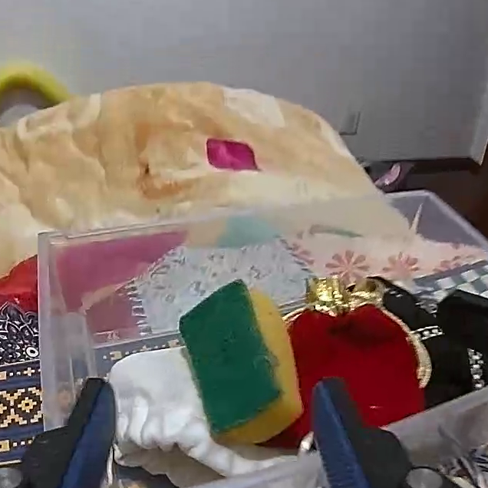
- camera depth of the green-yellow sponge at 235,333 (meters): 0.192
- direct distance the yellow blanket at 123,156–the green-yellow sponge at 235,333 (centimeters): 57.8
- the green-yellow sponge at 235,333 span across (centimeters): 4.1
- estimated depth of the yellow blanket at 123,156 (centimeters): 71.2
